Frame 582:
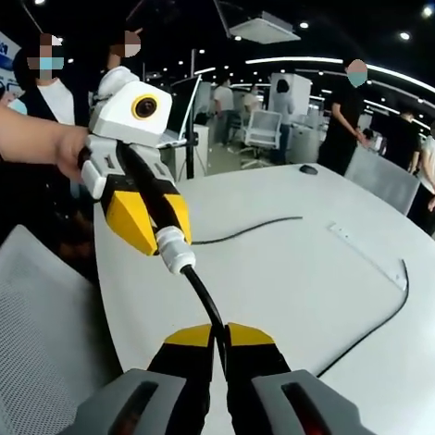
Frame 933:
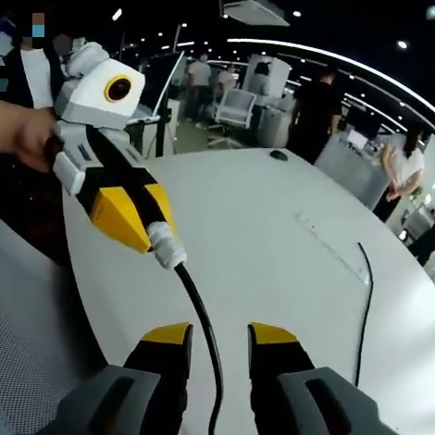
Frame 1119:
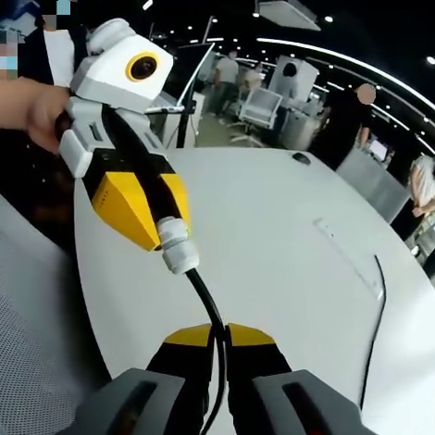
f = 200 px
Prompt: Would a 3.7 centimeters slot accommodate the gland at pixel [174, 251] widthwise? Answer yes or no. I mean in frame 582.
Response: Yes.

